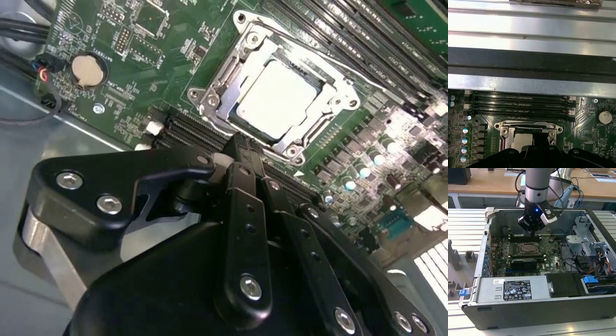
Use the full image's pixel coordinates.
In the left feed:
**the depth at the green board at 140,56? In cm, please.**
17.8

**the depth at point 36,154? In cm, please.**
16.2

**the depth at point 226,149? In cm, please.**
15.7

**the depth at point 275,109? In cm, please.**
18.6

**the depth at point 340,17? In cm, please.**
16.0

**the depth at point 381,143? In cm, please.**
20.5

